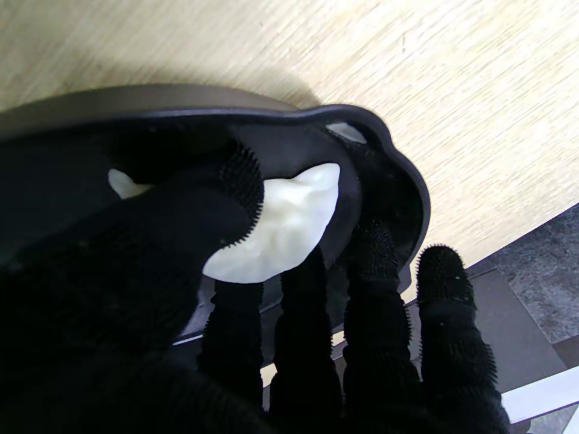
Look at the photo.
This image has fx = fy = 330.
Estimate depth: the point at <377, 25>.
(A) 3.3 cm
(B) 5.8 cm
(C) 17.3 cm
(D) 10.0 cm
(D) 10.0 cm
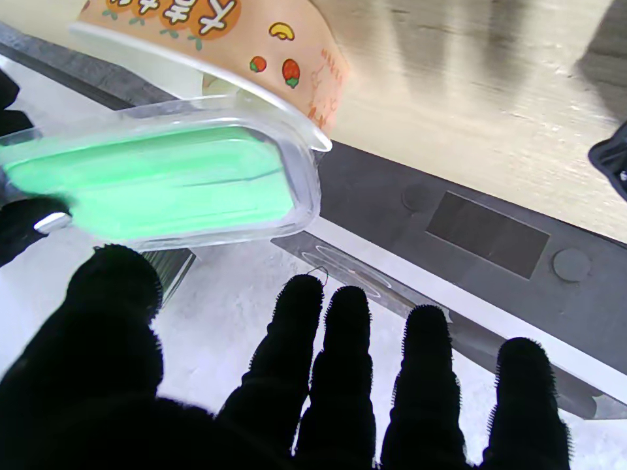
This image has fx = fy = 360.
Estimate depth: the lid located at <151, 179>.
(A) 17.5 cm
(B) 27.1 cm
(A) 17.5 cm
